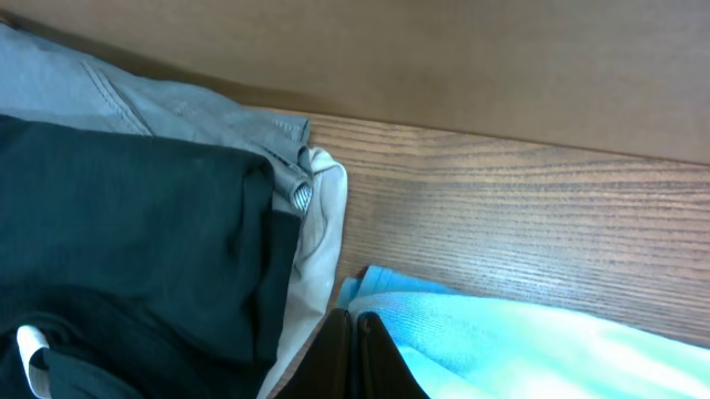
### For my depth test, please say which of pixel (64, 28) and pixel (452, 38) is the farther object.
pixel (64, 28)

### For my depth test, please say which of pixel (514, 268) and pixel (143, 364) is the farther object.
pixel (514, 268)

### For my depth test, please say which of pixel (115, 184) and pixel (376, 346) is the farther object.
pixel (115, 184)

### What's the distance from my viewpoint to pixel (608, 267) in mm?
245

